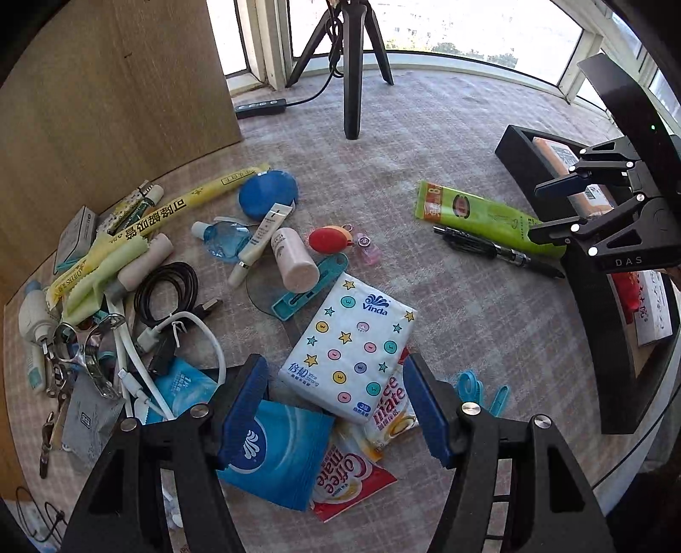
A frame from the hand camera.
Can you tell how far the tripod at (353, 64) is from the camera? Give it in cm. About 18.5 cm
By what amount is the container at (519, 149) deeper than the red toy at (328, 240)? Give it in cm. About 5.3 cm
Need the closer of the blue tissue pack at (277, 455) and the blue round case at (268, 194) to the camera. The blue tissue pack
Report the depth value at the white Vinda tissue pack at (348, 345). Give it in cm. About 13.5 cm
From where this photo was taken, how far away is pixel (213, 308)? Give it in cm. About 17.1 cm
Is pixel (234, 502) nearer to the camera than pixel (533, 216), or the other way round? Pixel (234, 502)
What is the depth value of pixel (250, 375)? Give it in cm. About 9.1 cm
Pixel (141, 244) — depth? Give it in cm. About 15.6 cm
